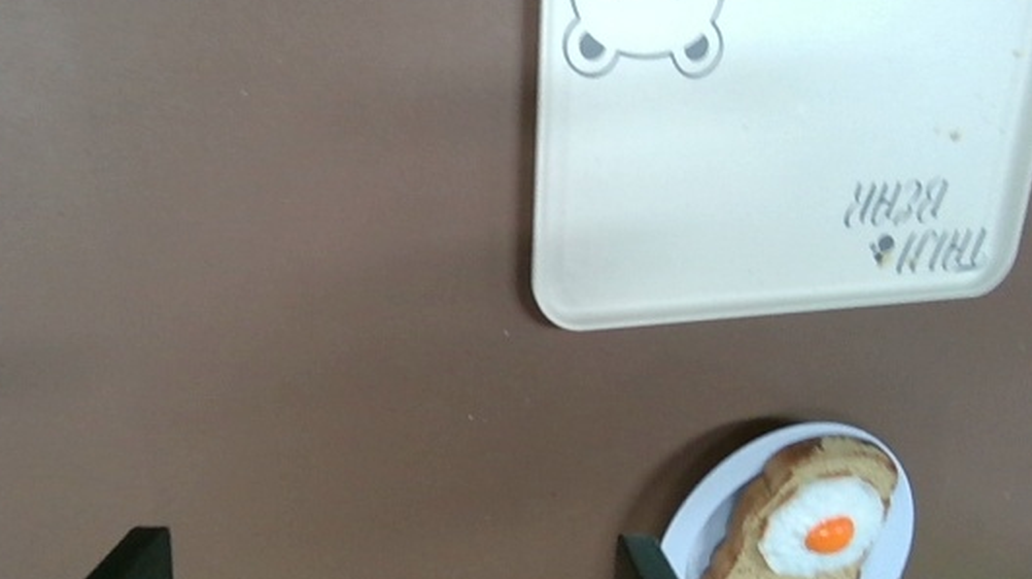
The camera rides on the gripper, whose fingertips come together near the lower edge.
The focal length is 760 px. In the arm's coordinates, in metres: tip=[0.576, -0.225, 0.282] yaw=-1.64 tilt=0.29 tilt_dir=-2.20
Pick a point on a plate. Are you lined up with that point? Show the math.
Plate: at (797, 72)
Spot straight below the gripper: (301, 284)
Error right in the picture ~ 0.320 m
Error up in the picture ~ 0.115 m
Picture right, in the arm's axes = (cos(yaw), sin(yaw)) = (cos(-1.64), sin(-1.64)) = (-0.069, -0.998)
Picture up, in the arm's axes = (-sin(yaw), cos(yaw)) = (0.998, -0.069)
Move = error right * picture right + error up * picture up = 0.320 * (-0.069, -0.998) + 0.115 * (0.998, -0.069) = (0.093, -0.327) m
Goal = tip + move = (0.576, -0.225) + (0.093, -0.327) = (0.669, -0.552) m
Distance to move = sqrt(0.093**2 + (-0.327)**2) = 0.340 m
Lined up (within 0.02 m)? 0.340 >= 0.02, so no
